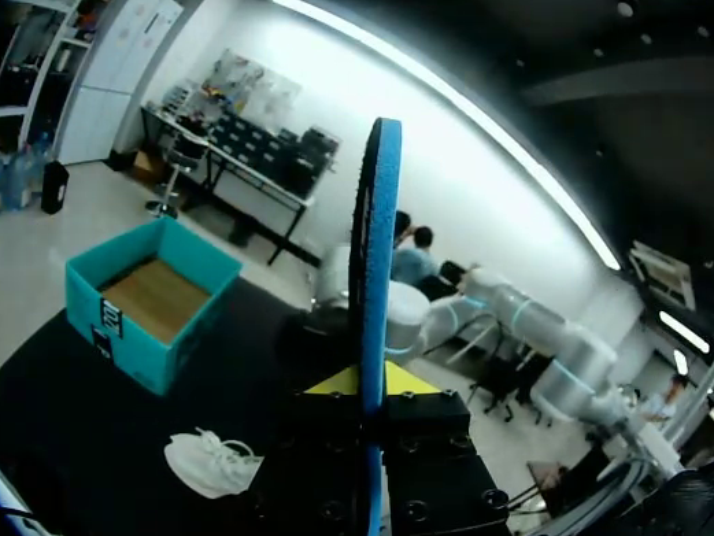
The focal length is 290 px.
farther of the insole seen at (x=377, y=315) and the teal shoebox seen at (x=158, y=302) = teal shoebox
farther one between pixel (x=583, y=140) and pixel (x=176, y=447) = pixel (x=583, y=140)
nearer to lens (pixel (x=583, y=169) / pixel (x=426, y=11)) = pixel (x=426, y=11)
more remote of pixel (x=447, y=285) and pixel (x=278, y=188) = pixel (x=278, y=188)
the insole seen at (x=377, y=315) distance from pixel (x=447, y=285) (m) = 2.2
